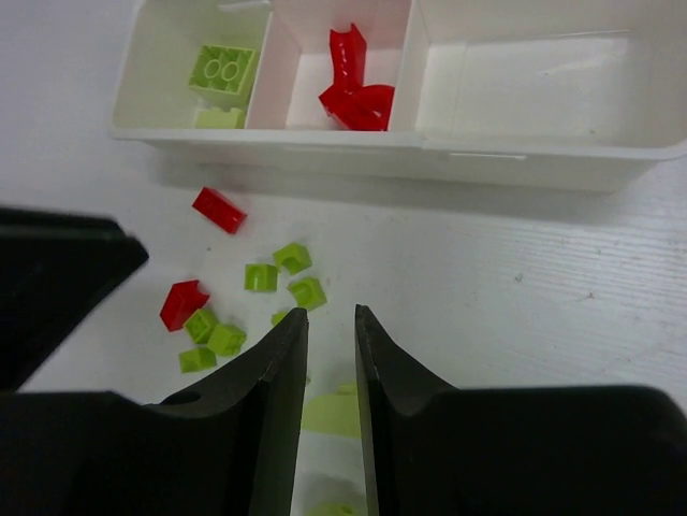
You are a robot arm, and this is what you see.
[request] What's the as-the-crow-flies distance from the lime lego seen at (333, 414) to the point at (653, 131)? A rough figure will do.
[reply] 20 cm
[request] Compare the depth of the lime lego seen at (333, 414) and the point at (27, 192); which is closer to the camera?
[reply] the lime lego seen at (333, 414)
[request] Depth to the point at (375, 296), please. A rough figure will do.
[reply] 24 cm
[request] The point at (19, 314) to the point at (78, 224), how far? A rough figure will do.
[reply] 4 cm
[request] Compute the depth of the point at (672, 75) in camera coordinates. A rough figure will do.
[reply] 17 cm
